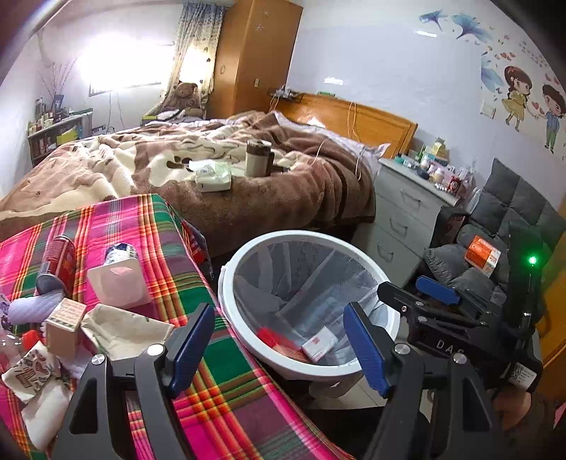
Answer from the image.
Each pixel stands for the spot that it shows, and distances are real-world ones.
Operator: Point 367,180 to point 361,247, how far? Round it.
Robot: I get 14 inches.
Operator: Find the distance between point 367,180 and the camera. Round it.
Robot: Maybe 35 inches.
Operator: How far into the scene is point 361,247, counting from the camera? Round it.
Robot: Looks like 42 inches.
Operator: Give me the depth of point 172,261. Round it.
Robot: 10 inches from the camera.
